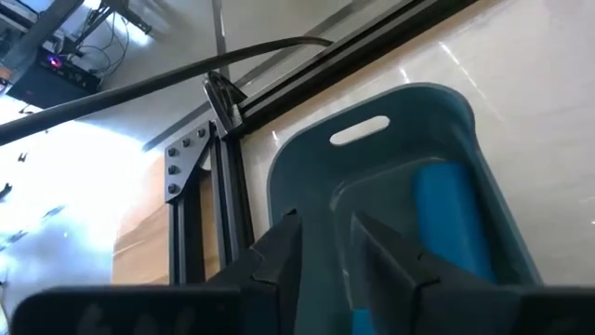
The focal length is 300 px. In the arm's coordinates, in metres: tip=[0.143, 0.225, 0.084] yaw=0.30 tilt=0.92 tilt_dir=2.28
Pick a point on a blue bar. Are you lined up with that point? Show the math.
Blue bar: pixel (451, 219)
Spot straight below the gripper: (383, 259)
Error right in the picture: about 0.040 m
Error up in the picture: about 0.008 m
Picture right, in the arm's axes = (cos(yaw), sin(yaw)) = (cos(0.30), sin(0.30)) = (0.955, 0.296)
Picture up, in the arm's axes = (-sin(yaw), cos(yaw)) = (-0.296, 0.955)
Move = error right * picture right + error up * picture up = 0.040 * (0.955, 0.296) + 0.008 * (-0.296, 0.955) = (0.036, 0.019) m
New position = tip + move = (0.143, 0.225) + (0.036, 0.019) = (0.179, 0.244) m
Distance to move = sqrt(0.036^2 + 0.019^2) = 0.041 m
Lined up (within 0.02 m)? 0.041 >= 0.02, so no
